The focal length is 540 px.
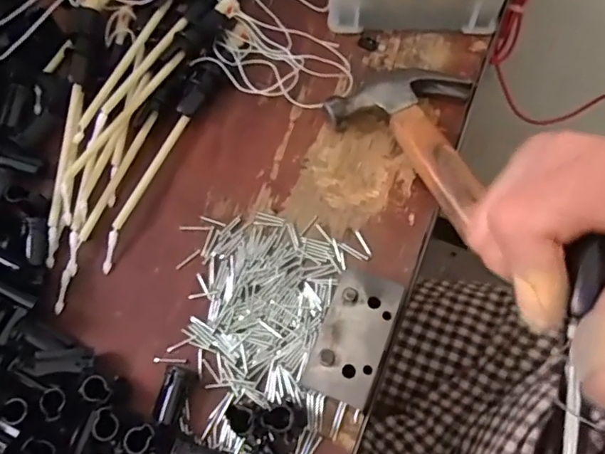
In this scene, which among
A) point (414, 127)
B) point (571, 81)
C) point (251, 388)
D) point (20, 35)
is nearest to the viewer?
point (251, 388)

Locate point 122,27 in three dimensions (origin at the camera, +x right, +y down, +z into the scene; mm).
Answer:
(-153, -169, 454)

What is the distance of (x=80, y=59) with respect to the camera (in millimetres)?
419

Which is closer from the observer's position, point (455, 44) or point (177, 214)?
point (177, 214)

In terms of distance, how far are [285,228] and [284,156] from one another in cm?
6.0

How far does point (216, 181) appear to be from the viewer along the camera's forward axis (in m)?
0.407

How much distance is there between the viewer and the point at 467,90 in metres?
0.413

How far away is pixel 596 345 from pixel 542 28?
0.512 meters

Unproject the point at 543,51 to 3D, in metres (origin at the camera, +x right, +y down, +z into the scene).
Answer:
(0.263, -0.191, 0.586)

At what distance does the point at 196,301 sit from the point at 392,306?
137 mm

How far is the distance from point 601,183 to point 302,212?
0.251 m

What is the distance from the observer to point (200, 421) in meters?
0.349

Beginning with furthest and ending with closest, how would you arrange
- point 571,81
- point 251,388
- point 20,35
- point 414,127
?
point 571,81 → point 20,35 → point 414,127 → point 251,388

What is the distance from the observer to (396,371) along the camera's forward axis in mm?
475

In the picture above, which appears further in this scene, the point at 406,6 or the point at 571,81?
the point at 571,81

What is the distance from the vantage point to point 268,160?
1.364 feet

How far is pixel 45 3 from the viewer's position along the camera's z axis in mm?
448

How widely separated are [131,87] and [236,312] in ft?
0.641

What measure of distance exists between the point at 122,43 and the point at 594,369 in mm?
425

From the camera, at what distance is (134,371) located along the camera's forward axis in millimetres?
364

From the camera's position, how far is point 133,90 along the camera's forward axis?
0.419m

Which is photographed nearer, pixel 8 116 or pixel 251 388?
pixel 251 388

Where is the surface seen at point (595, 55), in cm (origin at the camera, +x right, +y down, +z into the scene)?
(31.0, -18.1, 56.8)
